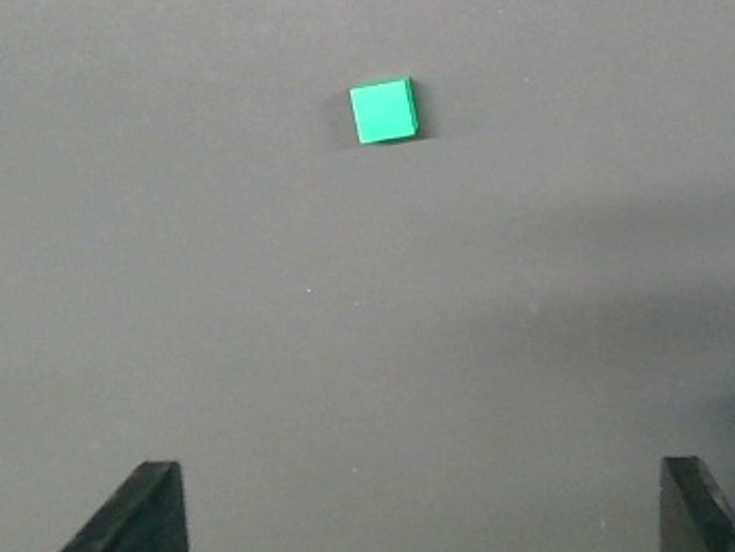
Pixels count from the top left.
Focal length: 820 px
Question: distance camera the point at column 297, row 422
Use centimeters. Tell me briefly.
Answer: That's 62.4 cm.

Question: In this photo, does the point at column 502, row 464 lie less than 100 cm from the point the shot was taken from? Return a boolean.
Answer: true

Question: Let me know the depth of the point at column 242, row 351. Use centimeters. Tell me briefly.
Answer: The depth is 61.1 cm.

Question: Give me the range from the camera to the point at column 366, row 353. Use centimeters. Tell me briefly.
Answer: I'd say 59.9 cm.

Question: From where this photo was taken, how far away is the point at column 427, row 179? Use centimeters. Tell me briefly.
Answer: 55.3 cm or so.

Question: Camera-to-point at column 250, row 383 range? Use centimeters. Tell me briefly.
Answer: I'd say 61.8 cm.

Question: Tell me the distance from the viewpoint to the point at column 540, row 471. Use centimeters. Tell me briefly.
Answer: It's roughly 61.0 cm from the lens.

